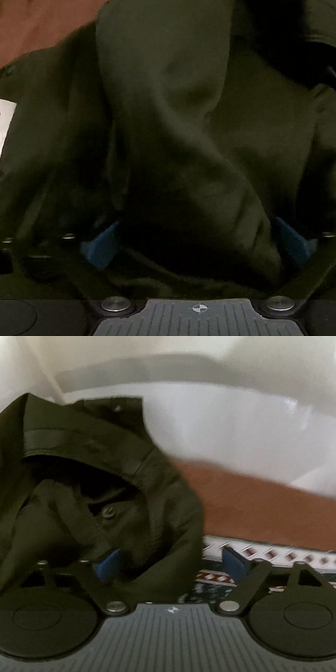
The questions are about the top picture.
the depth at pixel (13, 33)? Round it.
27cm
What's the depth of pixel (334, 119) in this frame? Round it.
13cm
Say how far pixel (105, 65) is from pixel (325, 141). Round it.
11cm
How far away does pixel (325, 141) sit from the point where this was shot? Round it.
12cm
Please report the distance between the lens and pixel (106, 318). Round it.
6cm
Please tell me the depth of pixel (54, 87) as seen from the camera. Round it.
13cm
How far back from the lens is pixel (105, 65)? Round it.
11cm
